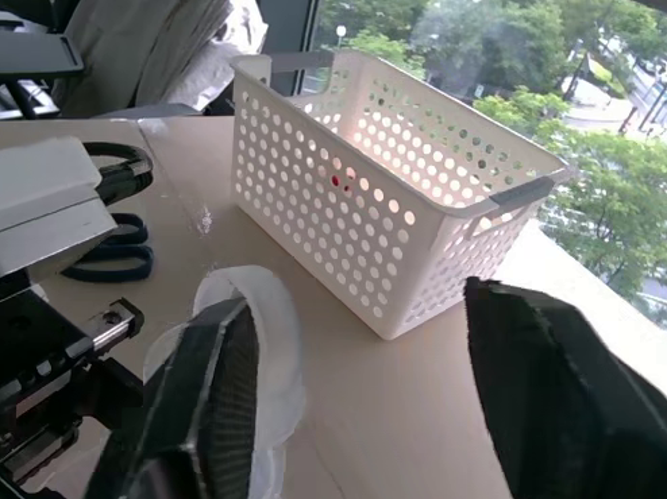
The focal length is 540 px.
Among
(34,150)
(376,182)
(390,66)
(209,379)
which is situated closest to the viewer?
(209,379)

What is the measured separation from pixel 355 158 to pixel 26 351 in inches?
10.98

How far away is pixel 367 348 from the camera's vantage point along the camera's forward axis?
43.8 cm

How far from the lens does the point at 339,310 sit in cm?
46.7

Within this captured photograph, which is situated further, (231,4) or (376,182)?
(231,4)

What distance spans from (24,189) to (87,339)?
0.06 metres

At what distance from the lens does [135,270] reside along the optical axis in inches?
16.71

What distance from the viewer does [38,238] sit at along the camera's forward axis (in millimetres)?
138

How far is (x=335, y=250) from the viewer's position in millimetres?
452

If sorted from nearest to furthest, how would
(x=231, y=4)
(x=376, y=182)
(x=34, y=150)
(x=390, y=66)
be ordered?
1. (x=34, y=150)
2. (x=376, y=182)
3. (x=390, y=66)
4. (x=231, y=4)

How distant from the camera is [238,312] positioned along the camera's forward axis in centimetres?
8.5

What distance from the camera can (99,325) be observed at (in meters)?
0.18

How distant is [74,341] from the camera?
0.550 feet

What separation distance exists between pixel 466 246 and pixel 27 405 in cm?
31.0

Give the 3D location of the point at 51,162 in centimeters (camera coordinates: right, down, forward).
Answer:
(-7.5, -2.3, 14.0)

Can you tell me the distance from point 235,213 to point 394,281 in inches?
8.23

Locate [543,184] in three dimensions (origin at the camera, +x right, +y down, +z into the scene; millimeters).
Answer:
(156, -48, 406)

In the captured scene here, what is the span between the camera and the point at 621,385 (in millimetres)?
66

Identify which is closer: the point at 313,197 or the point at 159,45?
the point at 313,197

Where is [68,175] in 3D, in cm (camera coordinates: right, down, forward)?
(-7.2, -2.0, 14.3)

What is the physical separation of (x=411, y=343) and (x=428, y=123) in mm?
230

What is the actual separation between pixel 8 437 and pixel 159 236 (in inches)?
13.42

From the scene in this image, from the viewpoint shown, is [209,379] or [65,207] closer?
[209,379]
